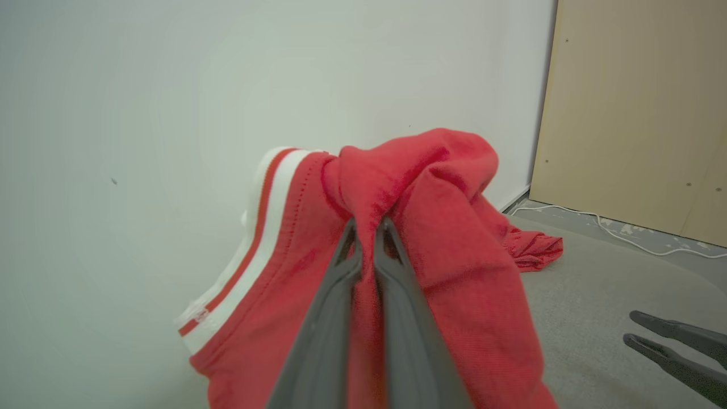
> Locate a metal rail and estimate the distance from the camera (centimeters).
no metal rail in this image
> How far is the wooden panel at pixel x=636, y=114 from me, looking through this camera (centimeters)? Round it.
84 centimeters
